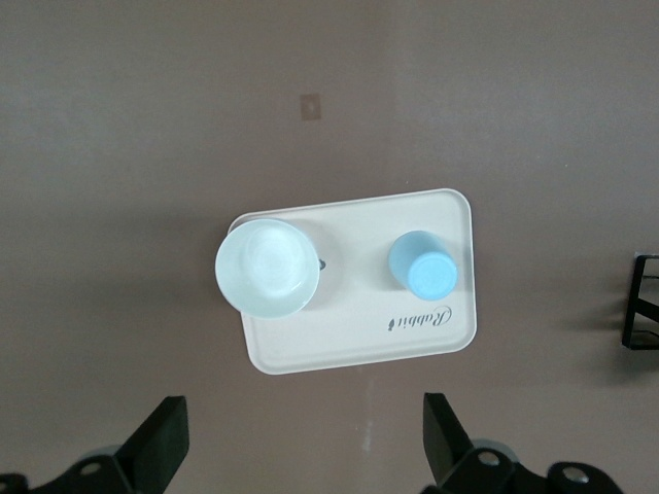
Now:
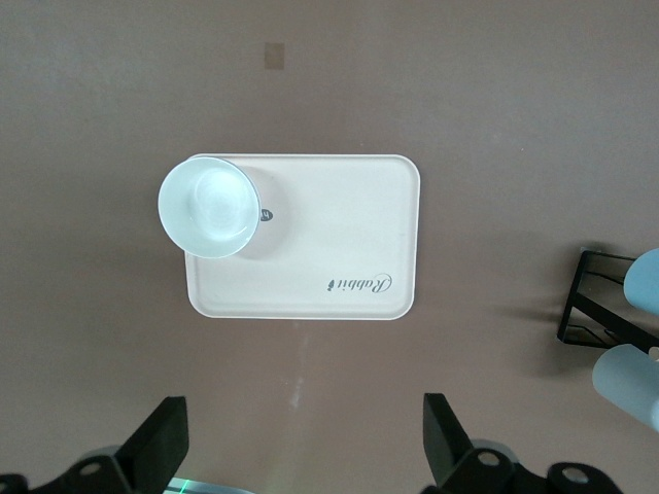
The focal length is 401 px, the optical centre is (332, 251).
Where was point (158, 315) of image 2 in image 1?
[218, 379]
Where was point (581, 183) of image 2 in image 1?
[628, 190]
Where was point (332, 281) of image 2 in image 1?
[392, 321]
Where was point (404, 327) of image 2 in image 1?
[469, 356]
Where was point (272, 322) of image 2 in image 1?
[335, 370]
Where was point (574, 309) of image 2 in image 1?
[637, 314]
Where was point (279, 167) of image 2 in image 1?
[327, 215]
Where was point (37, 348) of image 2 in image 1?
[97, 429]
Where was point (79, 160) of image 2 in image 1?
[123, 235]
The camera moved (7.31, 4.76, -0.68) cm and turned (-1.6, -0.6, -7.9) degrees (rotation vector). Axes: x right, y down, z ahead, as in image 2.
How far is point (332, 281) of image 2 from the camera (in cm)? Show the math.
In image 1: (392, 321)
Lens distortion: small
Corrected for the turn = (392, 321) rotated by (1.6, 0.6, 7.9) degrees = (387, 317)
Shift in x = 387 - 332 = 55 px
Pixels from centre = 387 - 332 = 55 px
Depth = (focal length * move right - pixels from centre * move ahead) / shift = (401 * 7.31 - 55 * (-0.68)) / 55 = (2931.31 - (-37.4)) / 55 = 2968.71 / 55 = 54.0 cm
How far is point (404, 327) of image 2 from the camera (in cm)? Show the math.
In image 1: (469, 356)
Lens distortion: small
Corrected for the turn = (469, 356) rotated by (1.6, 0.6, 7.9) degrees = (458, 362)
Shift in x = 458 - 404 = 54 px
Pixels from centre = 458 - 332 = 126 px
Depth = (focal length * move right - pixels from centre * move ahead) / shift = (401 * 7.31 - 126 * (-0.68)) / 54 = (2931.31 - (-85.68)) / 54 = 3016.99 / 54 = 55.9 cm
